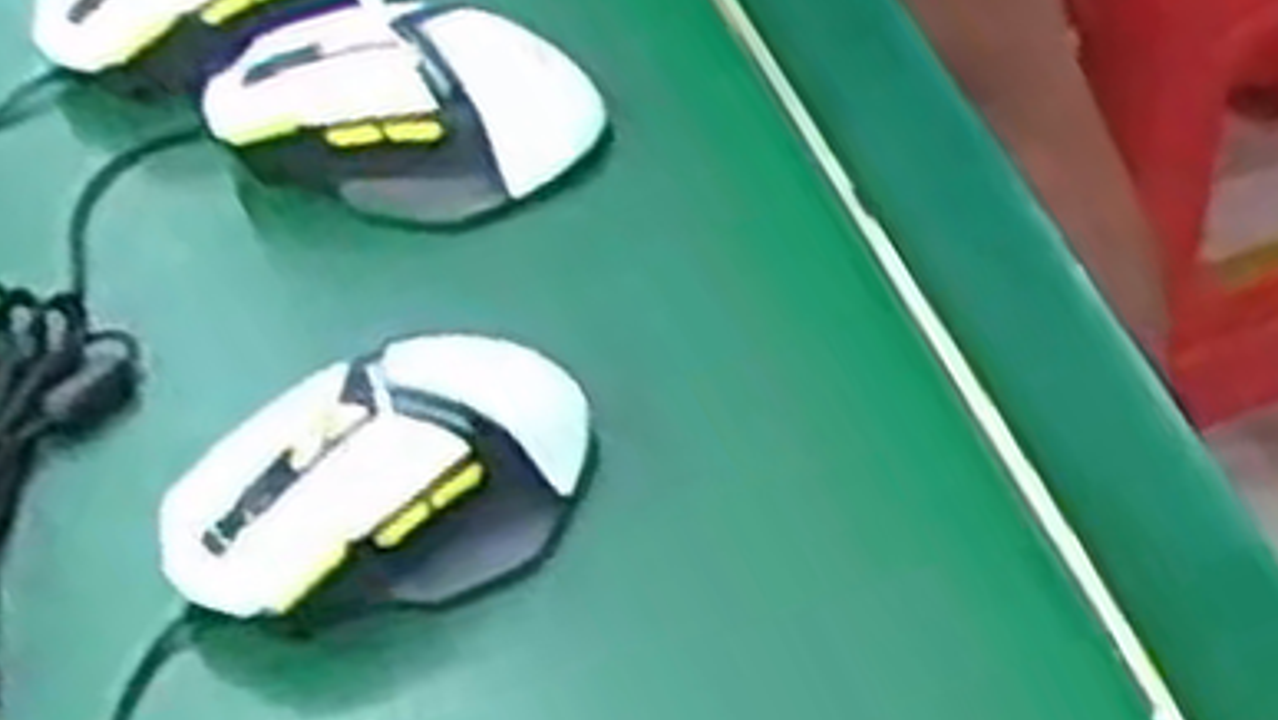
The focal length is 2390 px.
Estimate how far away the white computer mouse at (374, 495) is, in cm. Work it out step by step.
Edges: (158, 508), (593, 448)
Physical size ≈ 12.1 cm
Size in pixels = √((593 - 158)² + (508 - 448)²) = 439 px
Depth = focal length · physical size / size in pixels = 2390 · 12.1 / 439 = 65.9 cm
